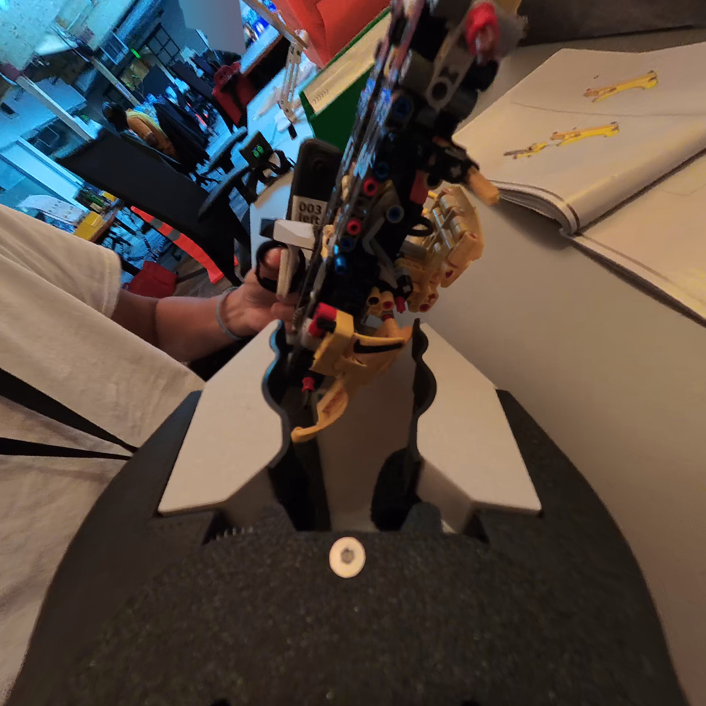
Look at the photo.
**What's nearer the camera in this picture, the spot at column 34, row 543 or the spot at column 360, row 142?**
The spot at column 360, row 142.

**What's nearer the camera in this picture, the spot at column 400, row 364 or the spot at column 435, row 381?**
The spot at column 435, row 381.

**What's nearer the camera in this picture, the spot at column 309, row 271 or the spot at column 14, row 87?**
The spot at column 309, row 271.

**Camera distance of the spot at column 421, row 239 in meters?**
0.174 metres.

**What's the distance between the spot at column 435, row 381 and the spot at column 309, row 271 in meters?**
0.124 metres.

